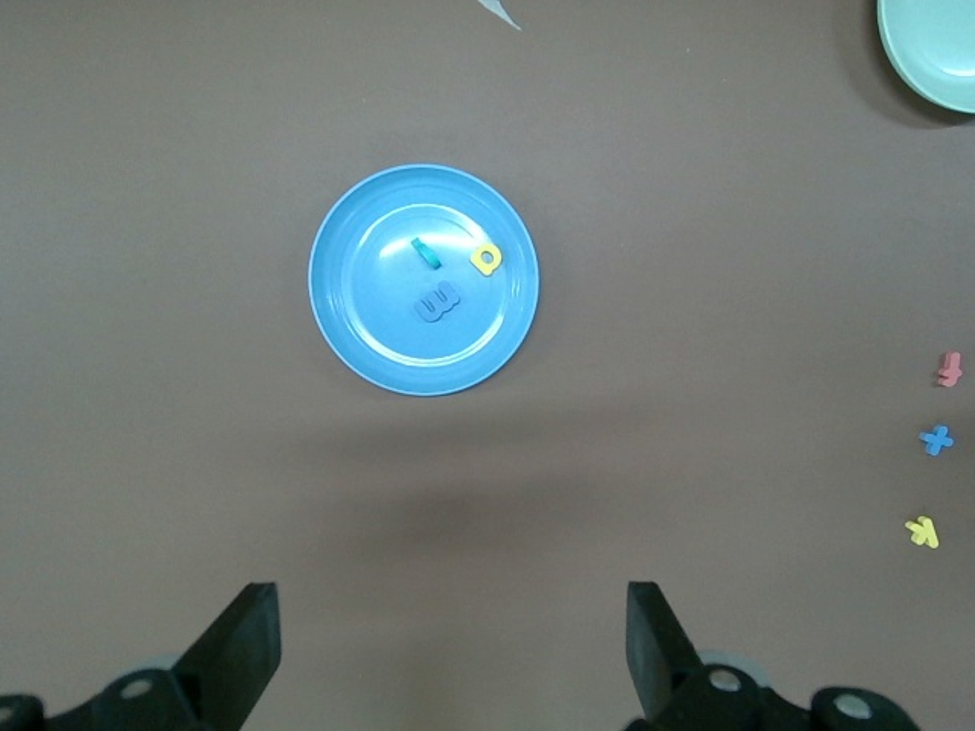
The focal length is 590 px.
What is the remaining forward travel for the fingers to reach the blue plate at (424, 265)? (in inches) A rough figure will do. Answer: 15
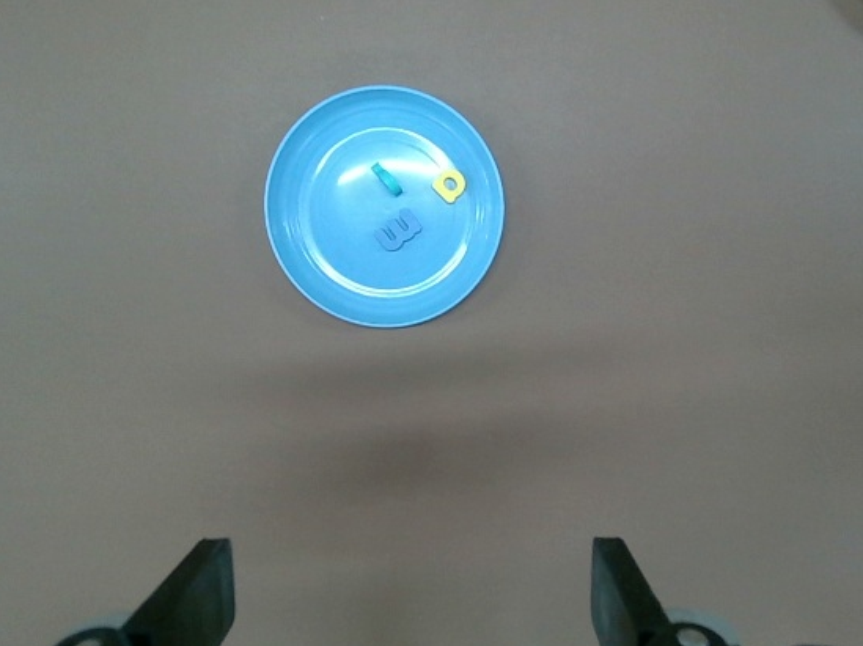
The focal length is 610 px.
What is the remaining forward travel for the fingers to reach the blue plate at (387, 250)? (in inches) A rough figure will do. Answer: 15
